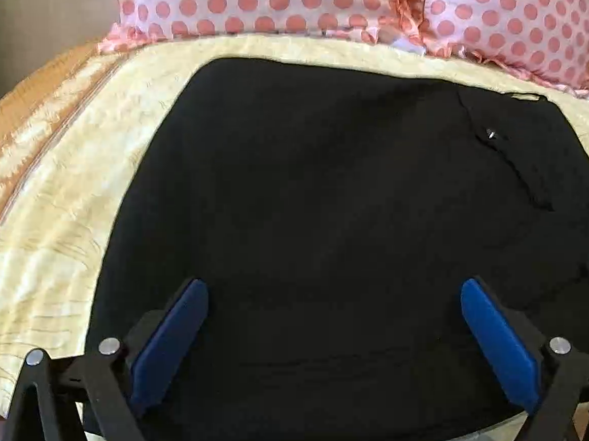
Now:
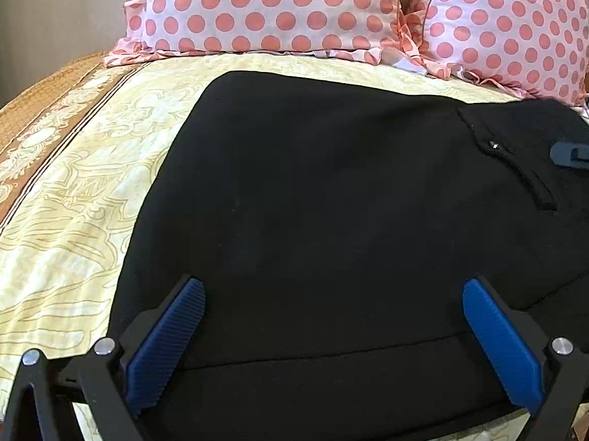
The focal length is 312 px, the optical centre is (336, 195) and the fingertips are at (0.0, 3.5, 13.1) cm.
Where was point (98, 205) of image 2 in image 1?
[84, 202]
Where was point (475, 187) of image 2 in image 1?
[468, 176]
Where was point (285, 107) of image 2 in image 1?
[273, 95]
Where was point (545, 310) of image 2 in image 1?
[537, 312]
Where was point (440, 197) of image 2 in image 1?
[430, 186]
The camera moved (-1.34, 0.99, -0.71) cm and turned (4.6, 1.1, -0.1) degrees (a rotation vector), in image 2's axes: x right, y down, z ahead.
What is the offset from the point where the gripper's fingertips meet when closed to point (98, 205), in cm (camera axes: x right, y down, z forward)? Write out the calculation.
Same point in image 1: (84, 202)
Lens distortion: too large to triangulate
Estimated depth ≈ 14.7 cm
Right of the camera ≈ -14.3 cm
Down from the camera ≈ 0.6 cm
From the fingertips = (right, down, depth) - fingertips = (-14.3, 0.6, 14.7) - (0.0, 3.5, 13.1) = (-14.3, -2.9, 1.6) cm
Between the fingers? no
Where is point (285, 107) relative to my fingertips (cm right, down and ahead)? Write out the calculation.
Same point in image 1: (273, 95)
Lens distortion: too large to triangulate
Estimated depth ≈ 19.6 cm
Right of the camera ≈ -3.3 cm
Down from the camera ≈ -5.7 cm
From the fingertips = (right, down, depth) - fingertips = (-3.3, -5.7, 19.6) - (0.0, 3.5, 13.1) = (-3.3, -9.2, 6.5) cm
Between the fingers? no
